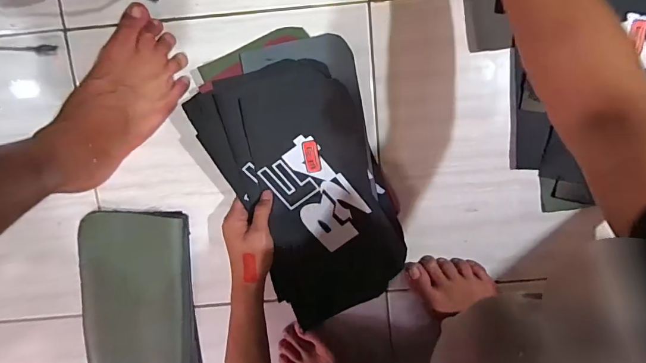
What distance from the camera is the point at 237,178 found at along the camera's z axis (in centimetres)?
51.1

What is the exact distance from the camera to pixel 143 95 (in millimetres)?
491

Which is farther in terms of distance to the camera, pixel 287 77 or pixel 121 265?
pixel 121 265

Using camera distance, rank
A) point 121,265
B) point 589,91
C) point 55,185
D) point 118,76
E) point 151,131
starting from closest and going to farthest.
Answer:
1. point 589,91
2. point 55,185
3. point 118,76
4. point 151,131
5. point 121,265

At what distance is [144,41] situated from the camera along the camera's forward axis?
0.488 metres

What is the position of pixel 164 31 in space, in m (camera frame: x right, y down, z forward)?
(-0.206, -0.194, 0.505)

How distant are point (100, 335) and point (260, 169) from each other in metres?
0.360

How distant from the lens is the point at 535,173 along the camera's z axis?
534mm

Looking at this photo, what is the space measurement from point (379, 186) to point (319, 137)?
0.107m

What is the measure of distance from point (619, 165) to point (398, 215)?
289mm

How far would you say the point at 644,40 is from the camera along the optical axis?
19.68 inches

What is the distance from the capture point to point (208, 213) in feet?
1.815

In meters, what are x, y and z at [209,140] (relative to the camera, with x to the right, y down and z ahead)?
(-0.145, -0.053, 0.496)

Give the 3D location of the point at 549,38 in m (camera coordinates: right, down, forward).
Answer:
(0.190, -0.120, 0.328)

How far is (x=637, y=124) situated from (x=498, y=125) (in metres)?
0.255

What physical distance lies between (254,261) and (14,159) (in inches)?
10.31

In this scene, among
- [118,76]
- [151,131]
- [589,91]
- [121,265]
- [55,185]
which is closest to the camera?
[589,91]

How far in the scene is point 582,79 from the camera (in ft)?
1.009

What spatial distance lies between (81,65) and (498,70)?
564 mm

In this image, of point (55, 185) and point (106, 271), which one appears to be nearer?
point (55, 185)

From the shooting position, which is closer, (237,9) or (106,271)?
(237,9)

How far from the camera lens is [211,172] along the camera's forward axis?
0.544 m

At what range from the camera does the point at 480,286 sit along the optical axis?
53.7 centimetres
